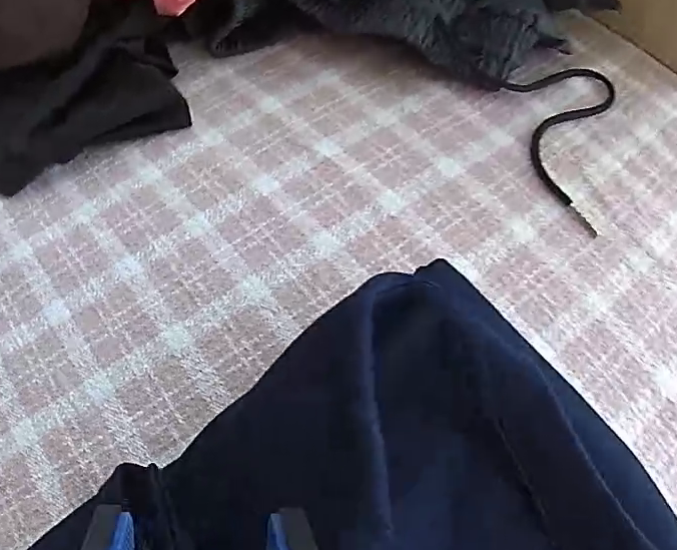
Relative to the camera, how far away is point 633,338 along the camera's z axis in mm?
237

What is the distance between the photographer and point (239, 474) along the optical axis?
17.6 cm

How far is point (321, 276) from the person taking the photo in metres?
0.257

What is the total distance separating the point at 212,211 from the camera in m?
0.281

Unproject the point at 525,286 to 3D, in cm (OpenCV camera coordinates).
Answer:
(7.8, 0.3, 25.1)

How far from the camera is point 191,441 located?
0.710 ft

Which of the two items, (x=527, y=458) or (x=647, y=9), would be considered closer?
(x=527, y=458)

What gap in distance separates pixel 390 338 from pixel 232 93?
19.5 cm

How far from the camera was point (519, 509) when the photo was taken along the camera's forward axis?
0.172 meters

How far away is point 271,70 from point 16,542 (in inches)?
10.89

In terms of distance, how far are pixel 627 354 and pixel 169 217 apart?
0.209 meters

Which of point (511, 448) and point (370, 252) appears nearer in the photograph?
point (511, 448)

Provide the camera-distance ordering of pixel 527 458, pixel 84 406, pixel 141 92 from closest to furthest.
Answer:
pixel 527 458 → pixel 84 406 → pixel 141 92

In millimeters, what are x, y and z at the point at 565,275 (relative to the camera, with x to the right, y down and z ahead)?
(98, -3, 255)

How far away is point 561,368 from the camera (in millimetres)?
229

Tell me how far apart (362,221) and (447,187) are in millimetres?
45

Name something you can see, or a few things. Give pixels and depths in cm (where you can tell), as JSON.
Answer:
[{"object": "sweatshirt", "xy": [477, 539], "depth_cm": 16.9}, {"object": "black cord", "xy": [537, 144]}]

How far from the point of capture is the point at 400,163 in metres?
0.294
